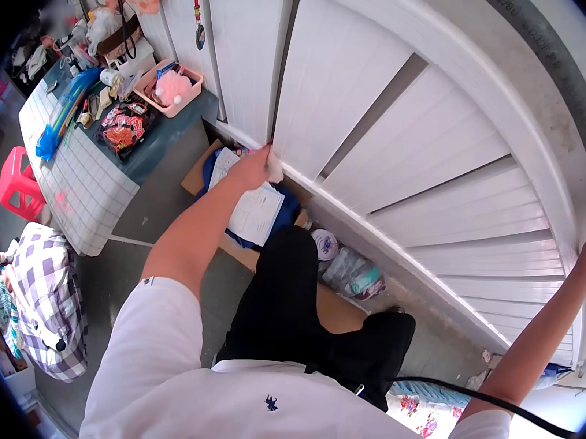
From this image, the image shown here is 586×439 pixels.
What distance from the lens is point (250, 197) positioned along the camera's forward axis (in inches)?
30.91

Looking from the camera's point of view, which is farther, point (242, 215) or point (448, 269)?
point (242, 215)

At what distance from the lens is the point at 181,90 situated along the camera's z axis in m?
0.369

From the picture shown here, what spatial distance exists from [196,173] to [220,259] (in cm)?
40.2

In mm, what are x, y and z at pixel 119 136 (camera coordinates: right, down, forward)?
(-377, -177, 350)

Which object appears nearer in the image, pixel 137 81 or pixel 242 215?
pixel 137 81

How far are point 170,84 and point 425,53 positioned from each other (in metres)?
0.451

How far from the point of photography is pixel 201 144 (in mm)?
724

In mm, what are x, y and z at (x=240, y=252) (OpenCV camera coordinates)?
(-225, 139, 934)

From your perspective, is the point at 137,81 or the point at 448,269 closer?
the point at 137,81

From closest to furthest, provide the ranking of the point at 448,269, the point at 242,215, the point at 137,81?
the point at 137,81
the point at 448,269
the point at 242,215

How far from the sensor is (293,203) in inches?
35.18

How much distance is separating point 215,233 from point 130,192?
10.44 inches

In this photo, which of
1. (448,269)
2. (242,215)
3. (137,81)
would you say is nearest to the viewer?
(137,81)

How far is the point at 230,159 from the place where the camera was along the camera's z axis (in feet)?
2.586

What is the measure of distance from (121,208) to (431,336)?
1760 mm

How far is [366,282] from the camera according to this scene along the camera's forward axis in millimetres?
1005

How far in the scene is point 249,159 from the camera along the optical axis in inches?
20.31

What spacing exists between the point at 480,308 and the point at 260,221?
0.919m

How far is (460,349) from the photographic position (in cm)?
116.4

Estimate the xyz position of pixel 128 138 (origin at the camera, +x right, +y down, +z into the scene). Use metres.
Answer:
(-0.356, -0.171, 0.362)

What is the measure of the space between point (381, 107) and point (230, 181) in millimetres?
317

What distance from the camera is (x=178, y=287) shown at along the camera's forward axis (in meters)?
0.235
